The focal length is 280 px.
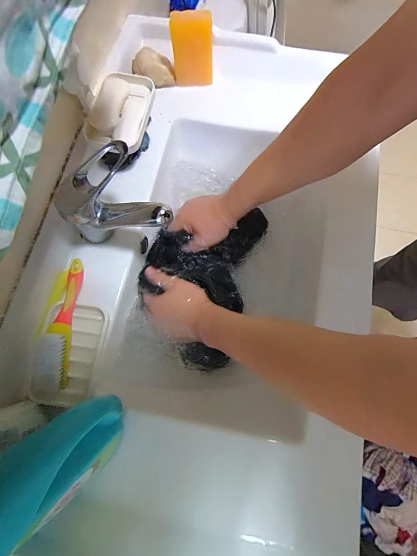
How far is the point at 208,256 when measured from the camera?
498 millimetres

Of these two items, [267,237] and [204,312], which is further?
[267,237]

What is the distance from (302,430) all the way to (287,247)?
0.988 ft

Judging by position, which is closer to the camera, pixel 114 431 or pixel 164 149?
pixel 114 431

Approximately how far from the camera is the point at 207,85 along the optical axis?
0.522 metres

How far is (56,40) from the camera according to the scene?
147mm

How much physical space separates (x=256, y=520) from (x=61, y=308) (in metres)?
0.371

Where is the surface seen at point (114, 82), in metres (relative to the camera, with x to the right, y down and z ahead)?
(-0.144, -0.298, 0.434)

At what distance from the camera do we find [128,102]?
1.433ft

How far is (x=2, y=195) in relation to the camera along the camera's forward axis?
130 millimetres

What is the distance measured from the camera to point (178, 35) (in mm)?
450

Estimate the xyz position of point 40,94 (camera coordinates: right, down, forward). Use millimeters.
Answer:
(-83, -91, 141)

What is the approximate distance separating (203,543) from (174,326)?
0.848 ft

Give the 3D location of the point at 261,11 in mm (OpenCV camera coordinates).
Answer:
(128, -646, 690)

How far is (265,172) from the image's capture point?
394mm

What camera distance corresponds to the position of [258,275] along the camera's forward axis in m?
0.524

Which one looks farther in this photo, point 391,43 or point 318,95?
point 318,95

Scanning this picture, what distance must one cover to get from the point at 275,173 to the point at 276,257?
0.589 ft

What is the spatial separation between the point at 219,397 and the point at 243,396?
35mm

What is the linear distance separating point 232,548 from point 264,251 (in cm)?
42.4

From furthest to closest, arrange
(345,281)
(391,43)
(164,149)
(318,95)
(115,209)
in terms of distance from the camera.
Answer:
1. (164,149)
2. (345,281)
3. (115,209)
4. (318,95)
5. (391,43)

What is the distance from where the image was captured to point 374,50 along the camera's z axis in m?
0.277

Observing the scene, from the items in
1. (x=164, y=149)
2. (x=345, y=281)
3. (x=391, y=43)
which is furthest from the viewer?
(x=164, y=149)
